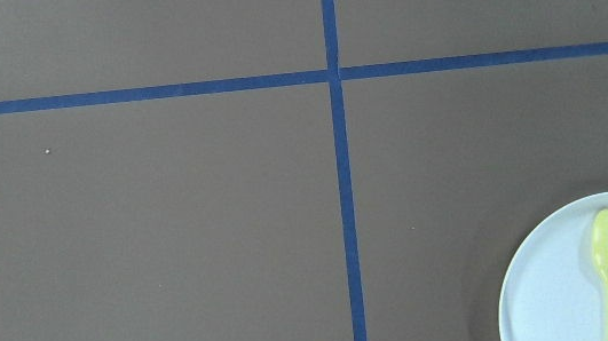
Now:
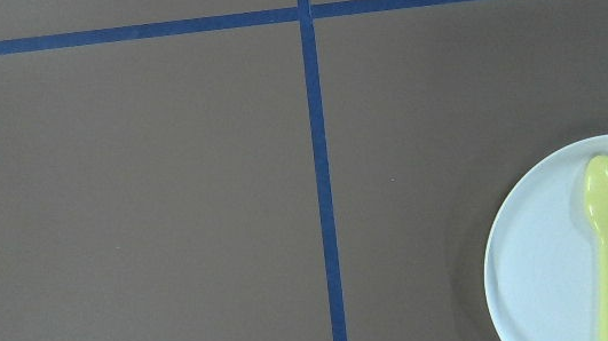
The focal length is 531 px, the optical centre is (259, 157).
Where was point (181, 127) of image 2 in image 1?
[220, 176]
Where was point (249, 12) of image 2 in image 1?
[283, 73]
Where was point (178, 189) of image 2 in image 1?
[216, 233]
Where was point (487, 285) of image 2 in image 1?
[501, 325]
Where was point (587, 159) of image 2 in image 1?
[595, 212]
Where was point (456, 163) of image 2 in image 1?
[472, 213]
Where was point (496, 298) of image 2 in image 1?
[510, 337]
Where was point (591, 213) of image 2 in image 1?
[598, 262]
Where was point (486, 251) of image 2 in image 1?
[500, 293]
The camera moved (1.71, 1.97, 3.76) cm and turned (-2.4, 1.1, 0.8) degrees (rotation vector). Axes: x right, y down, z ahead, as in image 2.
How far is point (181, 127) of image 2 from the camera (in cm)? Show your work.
In image 1: (220, 176)
Lens distortion: small
Corrected for the turn = (220, 176) rotated by (2.4, -1.1, -0.8) degrees = (210, 154)
Parallax in x = 210 - 181 = 29 px
Pixels from centre = 210 - 259 = -49 px
Depth = (focal length * move right - pixels from centre * move ahead) / parallax = (531 * 1.71 - (-49) * 3.76) / 29 = (908.01 - (-184.24)) / 29 = 1092.25 / 29 = 37.7 cm
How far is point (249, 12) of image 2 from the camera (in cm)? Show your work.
In image 1: (283, 73)
Lens distortion: small
Corrected for the turn = (283, 73) rotated by (2.4, -1.1, -0.8) degrees = (272, 50)
Parallax in y = 50 - 12 = 38 px
Pixels from centre = 50 - 157 = -107 px
Depth = (focal length * move down - pixels from centre * move ahead) / parallax = (531 * 1.97 - (-107) * 3.76) / 38 = (1046.07 - (-402.32)) / 38 = 1448.39 / 38 = 38.1 cm
